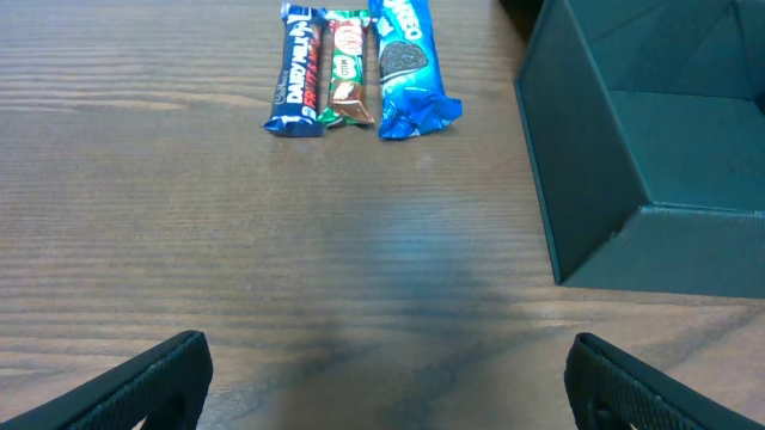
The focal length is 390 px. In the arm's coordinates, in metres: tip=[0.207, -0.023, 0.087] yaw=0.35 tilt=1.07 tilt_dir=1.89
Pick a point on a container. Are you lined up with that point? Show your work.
Container: pixel (646, 143)
Where the gripper would land if it went straight down: (371, 414)
Gap right in the image ≈ 0.195 m
Gap up in the image ≈ 0.178 m
Image right, in the arm's axes = (cos(yaw), sin(yaw)) = (cos(0.35), sin(0.35)) = (0.939, 0.343)
Image up, in the arm's axes = (-sin(yaw), cos(yaw)) = (-0.343, 0.939)
Move = gap right · image right + gap up · image up = 0.195 · (0.939, 0.343) + 0.178 · (-0.343, 0.939) = (0.122, 0.234) m
New position = tip + move = (0.207, -0.023) + (0.122, 0.234) = (0.329, 0.211) m
Length of the move = √(0.122² + 0.234²) = 0.264 m
Lined up (within 0.02 m)? 0.264 ≥ 0.02, so no
